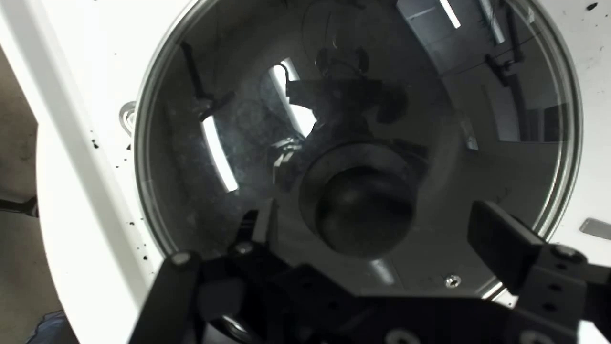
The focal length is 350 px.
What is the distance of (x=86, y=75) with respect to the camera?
29.2 cm

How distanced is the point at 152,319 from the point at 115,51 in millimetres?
269

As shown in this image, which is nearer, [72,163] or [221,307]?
[221,307]

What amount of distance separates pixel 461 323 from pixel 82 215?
0.35m

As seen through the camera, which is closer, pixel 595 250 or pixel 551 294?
pixel 551 294

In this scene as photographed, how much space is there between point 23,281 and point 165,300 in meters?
1.61

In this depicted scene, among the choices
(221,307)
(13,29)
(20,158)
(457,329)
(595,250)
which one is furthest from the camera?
(20,158)

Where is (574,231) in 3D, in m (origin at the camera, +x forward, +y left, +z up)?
(0.336, -0.257, -0.056)

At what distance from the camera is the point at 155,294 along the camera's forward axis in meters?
0.09

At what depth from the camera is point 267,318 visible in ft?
0.33

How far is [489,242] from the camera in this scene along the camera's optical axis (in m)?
0.14

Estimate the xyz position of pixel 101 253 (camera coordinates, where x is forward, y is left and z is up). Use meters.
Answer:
(0.347, 0.202, -0.080)

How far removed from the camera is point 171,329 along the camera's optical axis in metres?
0.08

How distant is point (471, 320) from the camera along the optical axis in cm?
8.8

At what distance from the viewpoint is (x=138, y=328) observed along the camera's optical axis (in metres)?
0.08

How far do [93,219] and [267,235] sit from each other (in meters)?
0.27

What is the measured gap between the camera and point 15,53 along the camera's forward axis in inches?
10.65
